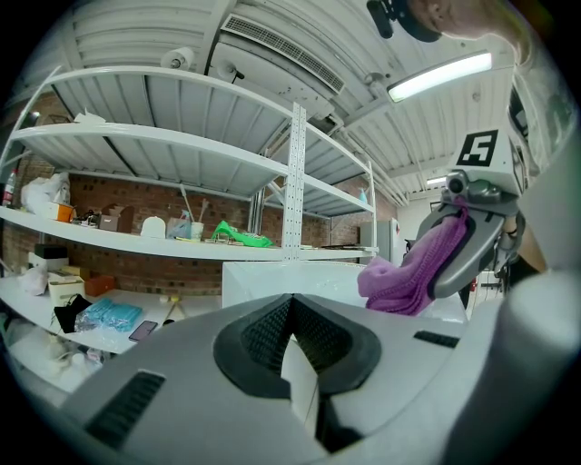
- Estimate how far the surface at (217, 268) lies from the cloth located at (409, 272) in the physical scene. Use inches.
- about 47.9 in
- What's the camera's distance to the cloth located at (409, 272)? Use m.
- about 0.088 m
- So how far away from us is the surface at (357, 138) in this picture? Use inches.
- about 78.0 in
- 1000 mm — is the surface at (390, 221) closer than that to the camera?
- no
